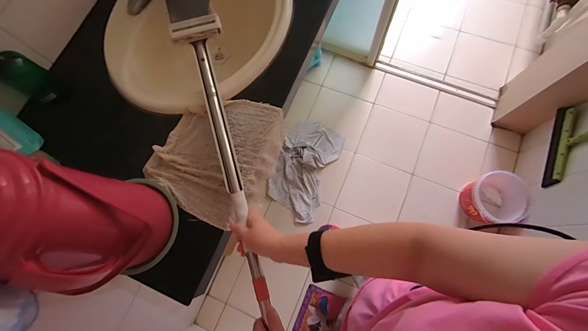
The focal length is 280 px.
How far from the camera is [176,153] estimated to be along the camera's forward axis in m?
0.619

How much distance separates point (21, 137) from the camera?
49.9 centimetres

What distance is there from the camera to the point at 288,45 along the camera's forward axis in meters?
0.890

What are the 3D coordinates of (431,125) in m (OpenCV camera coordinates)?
(0.746, -0.218, 1.515)

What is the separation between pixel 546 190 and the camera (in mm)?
1180

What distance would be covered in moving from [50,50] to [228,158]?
0.556 meters

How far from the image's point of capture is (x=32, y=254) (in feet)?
1.017

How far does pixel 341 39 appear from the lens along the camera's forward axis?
1459 millimetres

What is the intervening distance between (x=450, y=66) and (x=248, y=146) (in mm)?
1490

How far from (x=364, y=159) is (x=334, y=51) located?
25.27 inches

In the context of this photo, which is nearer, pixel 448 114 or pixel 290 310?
pixel 290 310

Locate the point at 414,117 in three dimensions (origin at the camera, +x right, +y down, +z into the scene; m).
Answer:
(0.657, -0.261, 1.523)

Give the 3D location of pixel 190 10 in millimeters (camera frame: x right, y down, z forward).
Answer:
(-246, -368, 664)

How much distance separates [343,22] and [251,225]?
1215 mm

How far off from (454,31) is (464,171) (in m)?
0.902

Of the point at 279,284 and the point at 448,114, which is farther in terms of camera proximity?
the point at 448,114

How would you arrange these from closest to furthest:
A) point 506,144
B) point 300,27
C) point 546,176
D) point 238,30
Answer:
point 238,30
point 300,27
point 546,176
point 506,144

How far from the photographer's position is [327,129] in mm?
1502

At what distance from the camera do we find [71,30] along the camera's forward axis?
72.4cm

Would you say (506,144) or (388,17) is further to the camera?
(506,144)

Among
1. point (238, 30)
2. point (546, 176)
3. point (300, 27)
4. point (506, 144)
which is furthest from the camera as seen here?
point (506, 144)

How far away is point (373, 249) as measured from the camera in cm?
39.8

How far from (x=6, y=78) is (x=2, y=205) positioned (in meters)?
0.483
